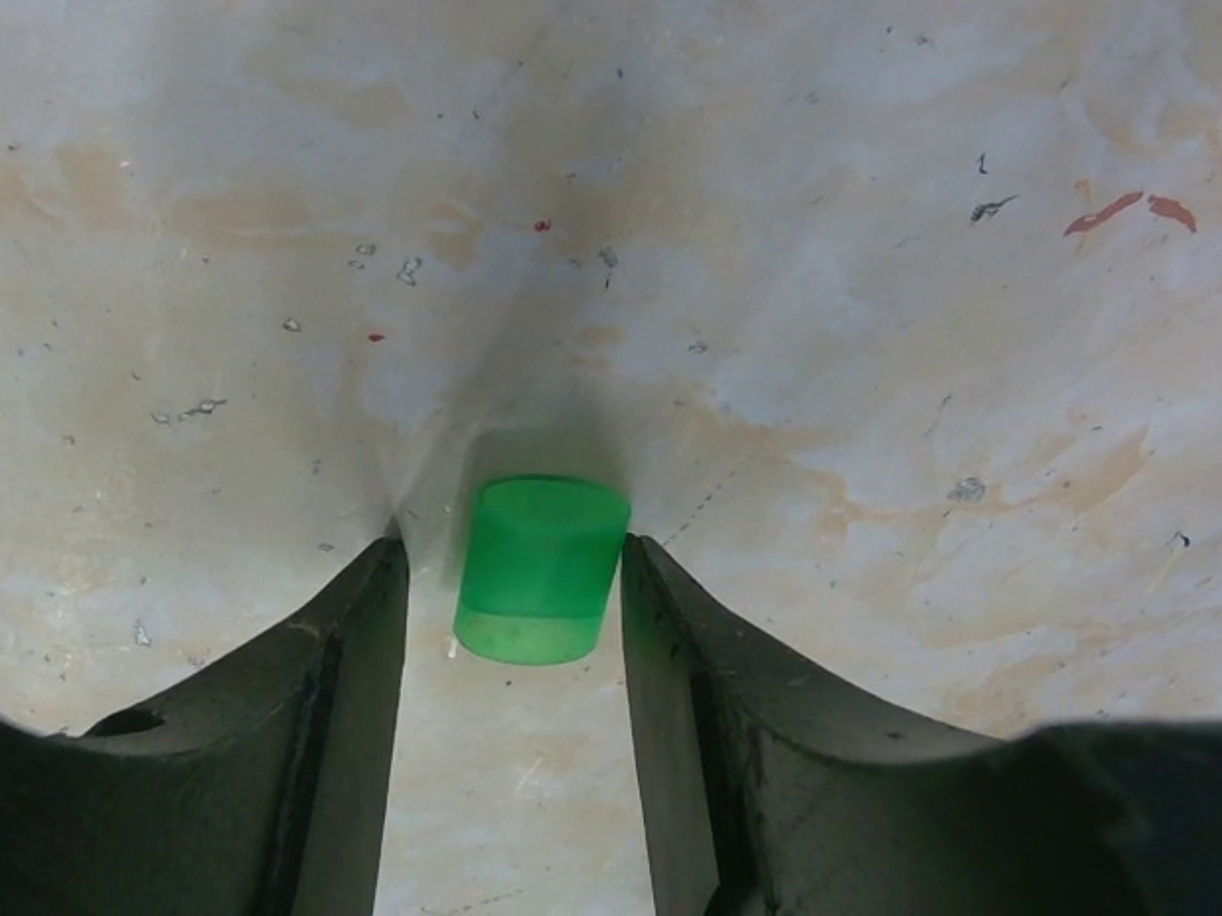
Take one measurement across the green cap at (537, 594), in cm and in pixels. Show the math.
Physical size ≈ 3.2 cm
Edge pixels: (526, 663), (557, 476)
Apparent size = sqrt((557 - 526)^2 + (663 - 476)^2) = 190 px
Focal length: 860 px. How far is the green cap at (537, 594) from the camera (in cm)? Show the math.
Distance = focal length * physical size / apparent size = 860 * 3.2 / 190 = 14.5 cm
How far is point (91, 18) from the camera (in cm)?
9.7
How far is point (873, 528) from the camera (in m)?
0.163
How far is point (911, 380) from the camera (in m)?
0.143
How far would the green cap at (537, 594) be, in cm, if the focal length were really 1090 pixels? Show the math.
Distance = focal length * physical size / apparent size = 1090 * 3.2 / 190 = 18.4 cm
